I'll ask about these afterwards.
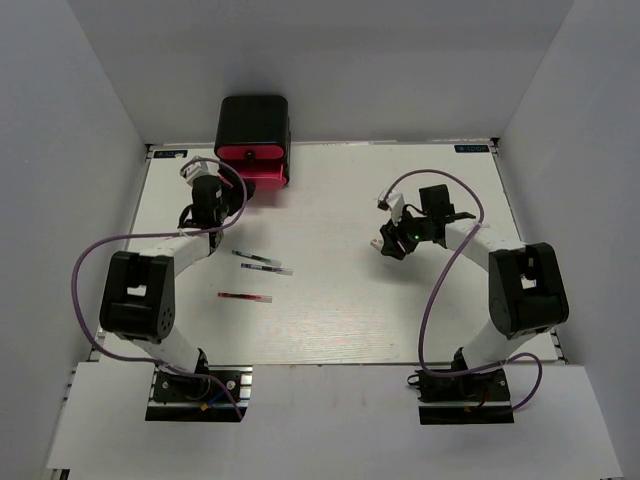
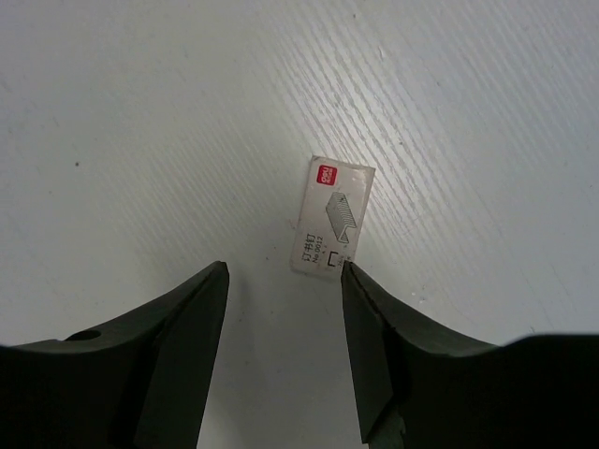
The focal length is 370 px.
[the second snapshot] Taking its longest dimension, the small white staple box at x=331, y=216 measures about two inches.
